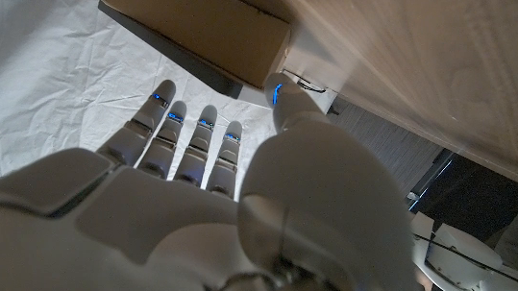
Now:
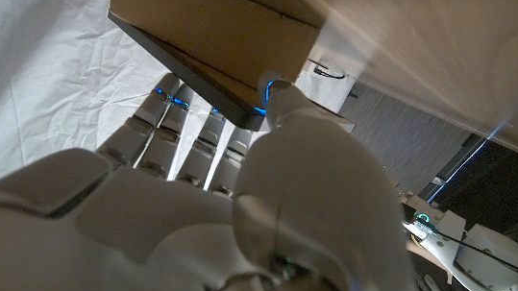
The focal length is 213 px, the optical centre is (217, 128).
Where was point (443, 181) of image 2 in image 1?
[417, 196]
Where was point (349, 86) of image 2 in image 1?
[330, 101]
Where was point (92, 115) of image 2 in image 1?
[77, 114]
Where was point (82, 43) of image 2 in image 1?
[71, 41]
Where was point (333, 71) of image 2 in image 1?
[314, 85]
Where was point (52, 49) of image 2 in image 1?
[40, 44]
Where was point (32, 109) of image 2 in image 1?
[13, 103]
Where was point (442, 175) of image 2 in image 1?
[416, 190]
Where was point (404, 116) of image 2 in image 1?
[381, 133]
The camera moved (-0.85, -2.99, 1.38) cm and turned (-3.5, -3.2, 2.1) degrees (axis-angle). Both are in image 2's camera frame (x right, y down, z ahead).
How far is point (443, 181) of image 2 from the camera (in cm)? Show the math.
Match in image 1: (417, 196)
Lens distortion: small
With the camera's turn undone = (417, 196) rotated by (3.5, 3.2, -2.1) degrees = (439, 178)
Parallax in x = 439 - 443 = -4 px, too small to triangulate
Depth by eye: about 141.9 cm
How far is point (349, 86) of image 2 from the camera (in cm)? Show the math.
Match in image 1: (330, 101)
Lens distortion: small
With the camera's turn undone = (330, 101) rotated by (3.5, 3.2, -2.1) degrees = (346, 82)
Parallax in y = 82 - 86 = -4 px, too small to triangulate
Depth by eye: about 112.3 cm
